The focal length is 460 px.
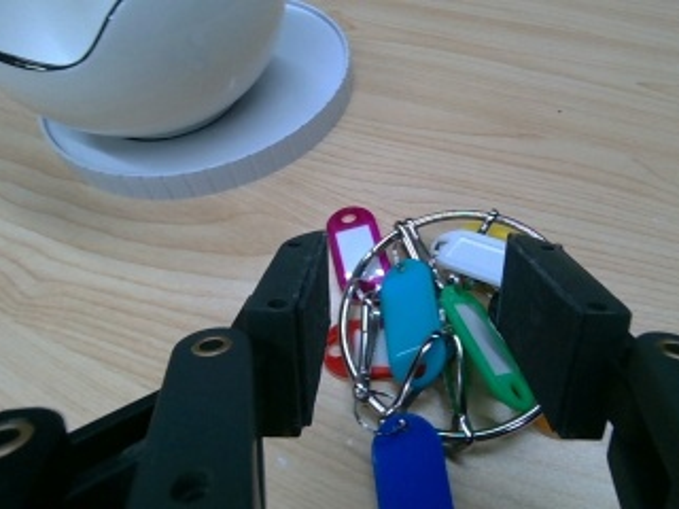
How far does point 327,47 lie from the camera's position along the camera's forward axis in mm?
262

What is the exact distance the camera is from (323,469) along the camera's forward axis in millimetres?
148

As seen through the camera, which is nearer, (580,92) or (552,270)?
(552,270)

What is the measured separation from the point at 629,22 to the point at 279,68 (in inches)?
8.56

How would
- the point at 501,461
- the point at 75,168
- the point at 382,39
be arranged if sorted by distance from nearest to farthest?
the point at 501,461, the point at 75,168, the point at 382,39

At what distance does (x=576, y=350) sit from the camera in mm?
71

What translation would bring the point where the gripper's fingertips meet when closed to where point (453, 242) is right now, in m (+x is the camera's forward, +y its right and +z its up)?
(0.055, 0.023, 0.011)

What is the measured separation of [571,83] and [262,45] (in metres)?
0.166

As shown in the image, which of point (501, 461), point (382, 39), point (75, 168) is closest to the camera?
point (501, 461)

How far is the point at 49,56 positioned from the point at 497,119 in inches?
8.58

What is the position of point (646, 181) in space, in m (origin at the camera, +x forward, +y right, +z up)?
(0.199, 0.140, 0.034)

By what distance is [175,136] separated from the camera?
22.9 cm

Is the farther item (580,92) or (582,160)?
(580,92)

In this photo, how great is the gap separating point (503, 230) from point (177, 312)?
138 millimetres

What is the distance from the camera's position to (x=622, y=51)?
254 mm

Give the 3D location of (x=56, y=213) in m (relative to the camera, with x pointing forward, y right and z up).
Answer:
(0.229, -0.133, 0.020)

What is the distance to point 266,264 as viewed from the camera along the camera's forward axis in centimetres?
19.6

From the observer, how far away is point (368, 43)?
28.4 cm

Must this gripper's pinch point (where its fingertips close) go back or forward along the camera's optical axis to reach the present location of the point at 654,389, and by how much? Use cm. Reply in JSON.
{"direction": "back", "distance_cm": 5.2}

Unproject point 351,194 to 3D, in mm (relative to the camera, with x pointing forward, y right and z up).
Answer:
(214, 6, 28)

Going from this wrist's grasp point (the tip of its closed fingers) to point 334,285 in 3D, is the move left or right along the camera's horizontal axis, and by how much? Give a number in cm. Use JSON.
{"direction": "left", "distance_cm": 2.0}

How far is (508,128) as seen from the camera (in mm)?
228

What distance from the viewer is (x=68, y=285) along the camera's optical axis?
8.01 inches

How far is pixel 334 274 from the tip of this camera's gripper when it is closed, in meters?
0.082

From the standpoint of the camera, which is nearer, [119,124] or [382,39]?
[119,124]

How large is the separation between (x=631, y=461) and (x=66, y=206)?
246mm

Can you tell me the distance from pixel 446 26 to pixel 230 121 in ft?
0.508
